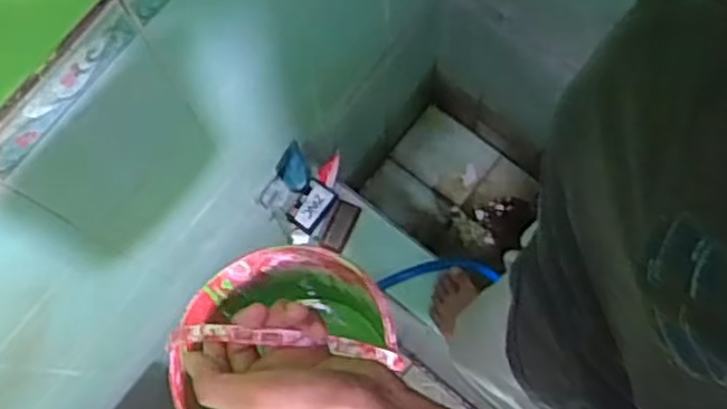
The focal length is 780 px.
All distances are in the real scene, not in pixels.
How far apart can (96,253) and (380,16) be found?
0.653 metres

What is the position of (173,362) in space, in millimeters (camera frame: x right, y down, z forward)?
(-155, 129, 637)

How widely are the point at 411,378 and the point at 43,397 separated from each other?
4.033 ft

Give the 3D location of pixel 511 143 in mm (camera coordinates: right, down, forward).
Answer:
(411, -169, 2159)

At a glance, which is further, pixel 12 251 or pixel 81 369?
pixel 81 369

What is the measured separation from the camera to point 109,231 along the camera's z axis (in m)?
1.065

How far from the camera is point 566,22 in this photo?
57.51 inches

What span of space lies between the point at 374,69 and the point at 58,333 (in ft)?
2.508

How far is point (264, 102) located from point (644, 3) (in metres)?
0.871

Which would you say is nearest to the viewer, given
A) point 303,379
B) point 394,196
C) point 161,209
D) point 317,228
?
point 303,379

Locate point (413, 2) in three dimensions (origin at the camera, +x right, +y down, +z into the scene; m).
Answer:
(0.094, -0.380, 1.466)

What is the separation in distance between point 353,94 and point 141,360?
26.87 inches

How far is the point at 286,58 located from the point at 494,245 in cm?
118.3

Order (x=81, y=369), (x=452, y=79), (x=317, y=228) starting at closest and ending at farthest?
(x=81, y=369)
(x=317, y=228)
(x=452, y=79)

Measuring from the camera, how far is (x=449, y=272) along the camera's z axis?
4.927 ft

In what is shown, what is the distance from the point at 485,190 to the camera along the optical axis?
2.288 metres

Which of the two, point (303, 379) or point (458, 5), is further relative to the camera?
point (458, 5)

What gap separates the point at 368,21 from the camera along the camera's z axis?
136.4 centimetres

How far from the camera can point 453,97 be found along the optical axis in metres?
2.140

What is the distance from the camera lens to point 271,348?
20.59 inches

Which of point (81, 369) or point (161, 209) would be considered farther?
point (81, 369)

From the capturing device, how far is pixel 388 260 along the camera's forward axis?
151.5 cm

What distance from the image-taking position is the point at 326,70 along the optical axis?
53.39 inches
